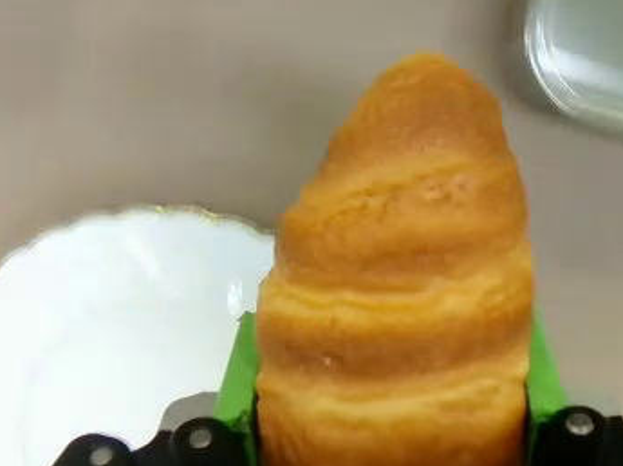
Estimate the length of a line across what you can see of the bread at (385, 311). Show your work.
True size: about 4.8 cm
Edge pixels: (259, 311), (531, 311)
Apparent size = 531 - 259 = 272 px
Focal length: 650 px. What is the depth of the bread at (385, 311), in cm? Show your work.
Distance = focal length * true size / apparent size = 650 * 4.8 / 272 = 11.5 cm
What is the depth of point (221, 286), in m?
0.25
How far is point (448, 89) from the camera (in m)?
0.11
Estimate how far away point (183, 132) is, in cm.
25.7
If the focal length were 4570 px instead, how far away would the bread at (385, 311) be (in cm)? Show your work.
Distance = focal length * true size / apparent size = 4570 * 4.8 / 272 = 80.6 cm
